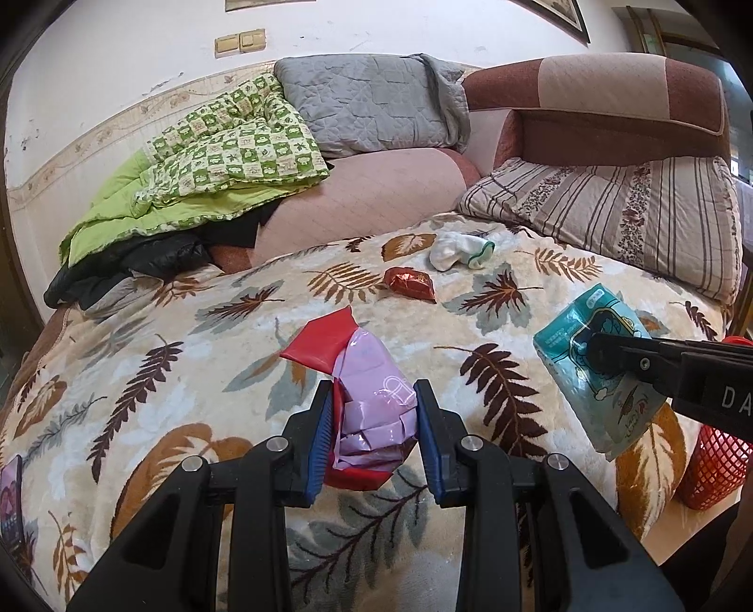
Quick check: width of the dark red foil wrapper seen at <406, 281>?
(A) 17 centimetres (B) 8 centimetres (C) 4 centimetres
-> C
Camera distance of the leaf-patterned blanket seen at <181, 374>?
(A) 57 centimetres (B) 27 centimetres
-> B
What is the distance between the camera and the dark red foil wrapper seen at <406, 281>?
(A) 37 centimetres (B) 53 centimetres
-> A
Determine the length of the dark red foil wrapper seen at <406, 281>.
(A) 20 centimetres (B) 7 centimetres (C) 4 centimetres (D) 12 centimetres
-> B
